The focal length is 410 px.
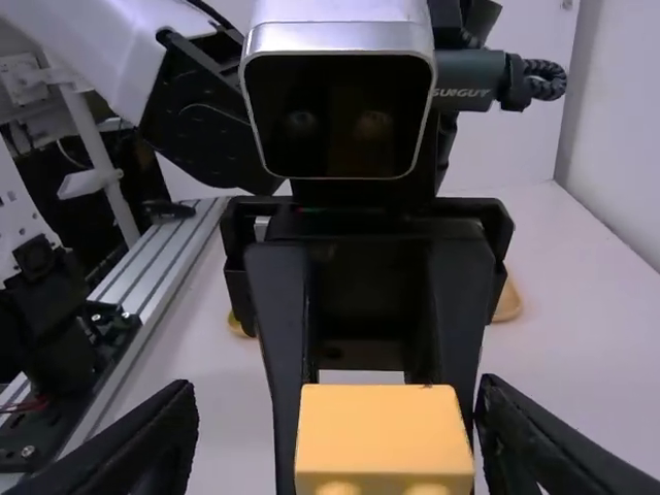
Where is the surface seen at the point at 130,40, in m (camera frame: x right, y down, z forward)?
(-0.094, -0.099, 0.188)

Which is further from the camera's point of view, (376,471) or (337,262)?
(337,262)

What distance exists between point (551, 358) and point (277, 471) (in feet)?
1.40

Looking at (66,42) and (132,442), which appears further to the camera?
(66,42)

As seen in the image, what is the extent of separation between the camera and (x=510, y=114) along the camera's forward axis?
74.0cm

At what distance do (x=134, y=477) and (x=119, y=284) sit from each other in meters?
0.64

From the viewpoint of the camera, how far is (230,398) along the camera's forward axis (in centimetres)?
44.2

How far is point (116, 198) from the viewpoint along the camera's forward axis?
48.36 inches

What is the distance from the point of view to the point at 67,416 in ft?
1.29

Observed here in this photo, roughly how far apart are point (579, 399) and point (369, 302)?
0.35 m

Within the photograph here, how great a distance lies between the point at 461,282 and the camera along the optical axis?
0.12 m

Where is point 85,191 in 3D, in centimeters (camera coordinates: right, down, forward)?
(-71.7, -17.8, 116.8)

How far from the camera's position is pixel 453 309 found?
112mm

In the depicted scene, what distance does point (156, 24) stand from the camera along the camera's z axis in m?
0.19

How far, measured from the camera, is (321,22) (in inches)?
3.42

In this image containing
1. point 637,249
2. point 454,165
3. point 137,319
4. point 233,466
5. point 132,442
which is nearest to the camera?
point 132,442

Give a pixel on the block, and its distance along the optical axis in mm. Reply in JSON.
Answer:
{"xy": [384, 438], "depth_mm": 75}

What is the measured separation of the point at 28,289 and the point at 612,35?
83.2 centimetres
